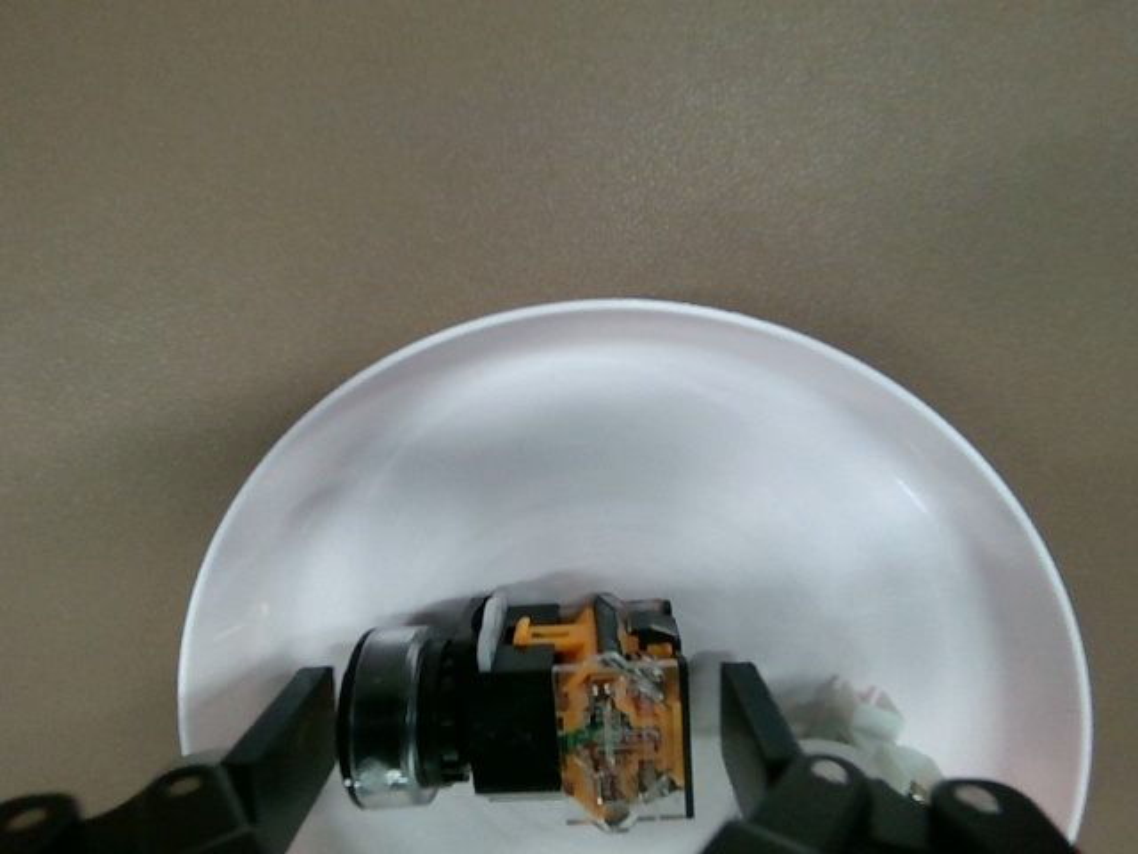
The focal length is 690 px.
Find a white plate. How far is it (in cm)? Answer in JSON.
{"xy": [701, 458], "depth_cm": 14.2}
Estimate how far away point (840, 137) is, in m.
0.132
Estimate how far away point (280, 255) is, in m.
0.144
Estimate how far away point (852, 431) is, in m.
0.133
